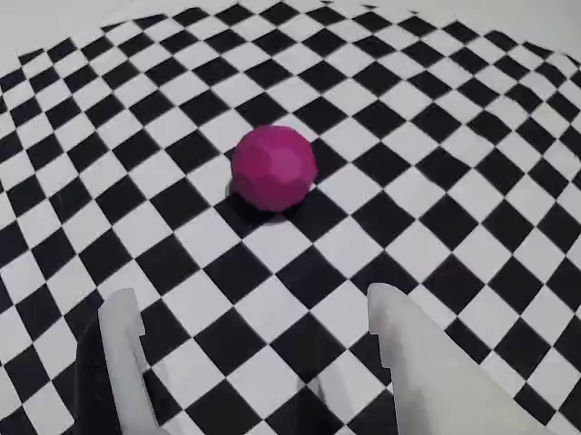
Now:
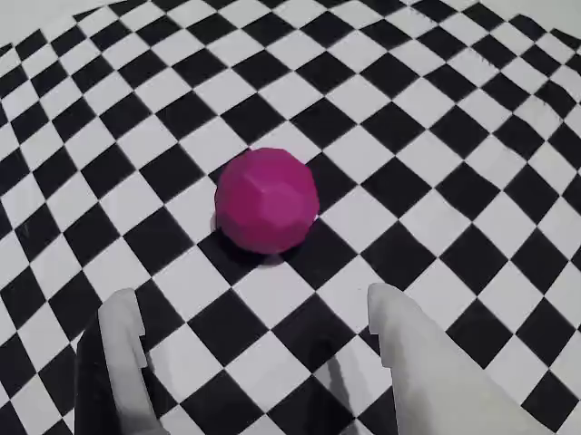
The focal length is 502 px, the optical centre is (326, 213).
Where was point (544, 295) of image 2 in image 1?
[512, 254]
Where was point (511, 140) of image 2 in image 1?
[481, 130]
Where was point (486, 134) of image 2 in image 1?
[459, 125]
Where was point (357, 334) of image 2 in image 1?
[348, 279]
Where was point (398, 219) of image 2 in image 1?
[382, 189]
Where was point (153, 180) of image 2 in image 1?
[177, 157]
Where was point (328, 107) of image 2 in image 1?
[324, 103]
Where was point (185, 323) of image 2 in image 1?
[201, 269]
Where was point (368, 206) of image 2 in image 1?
[357, 178]
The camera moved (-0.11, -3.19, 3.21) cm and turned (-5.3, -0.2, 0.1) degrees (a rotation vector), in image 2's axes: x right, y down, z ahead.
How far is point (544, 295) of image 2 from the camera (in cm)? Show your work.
Same point in image 1: (512, 254)
Lens distortion: too large to triangulate
Depth by eye ≈ 16.7 cm
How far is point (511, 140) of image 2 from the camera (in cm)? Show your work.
Same point in image 1: (481, 130)
Lens distortion: too large to triangulate
Depth by eye ≈ 19.8 cm
